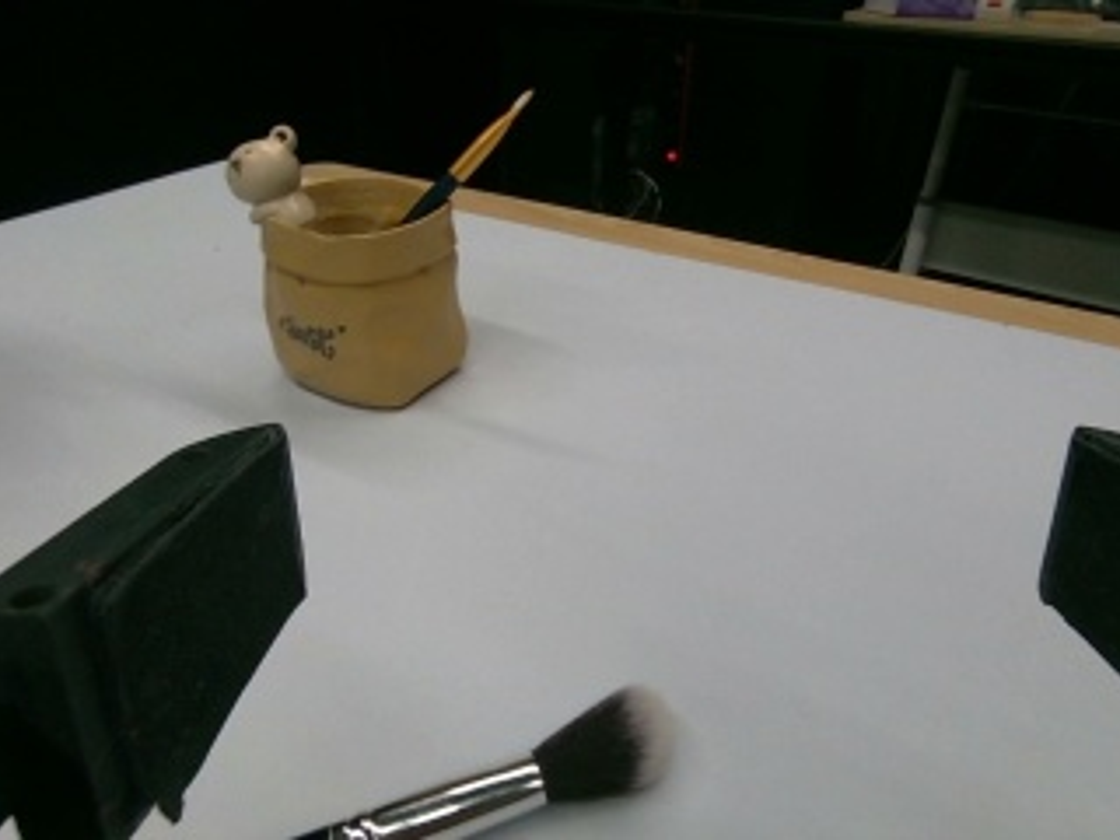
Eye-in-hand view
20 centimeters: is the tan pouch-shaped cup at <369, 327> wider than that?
no

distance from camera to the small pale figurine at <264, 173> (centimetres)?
roughly 28 centimeters

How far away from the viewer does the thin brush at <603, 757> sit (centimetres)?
roughly 17 centimeters

